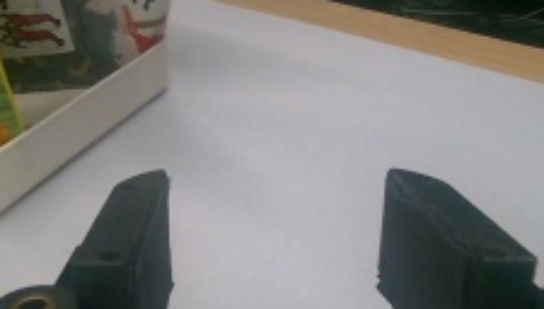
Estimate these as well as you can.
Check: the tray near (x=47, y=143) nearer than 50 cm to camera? Yep.
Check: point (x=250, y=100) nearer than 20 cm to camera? Nope.
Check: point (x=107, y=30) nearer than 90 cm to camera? Yep.
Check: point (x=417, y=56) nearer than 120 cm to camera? Yep.
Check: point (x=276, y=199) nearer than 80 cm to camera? Yep.
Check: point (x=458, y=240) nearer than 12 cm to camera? Yep.
